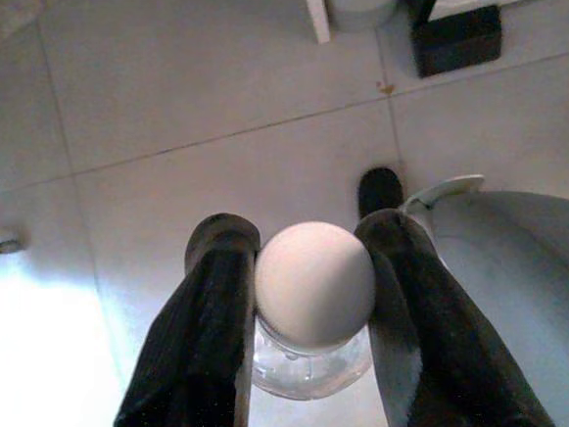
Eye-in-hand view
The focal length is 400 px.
- Estimate how far from the lens the surface at (397, 124) is. (in centimetres) Just the number.
= 60.8
- Need the closer of the surface at (474, 98) and the surface at (123, 304) to the camera.
= surface at (474, 98)
- Give the pixel coordinates of the rounded white cap. (Use "N/A" if it's out of view.)
= (313, 282)
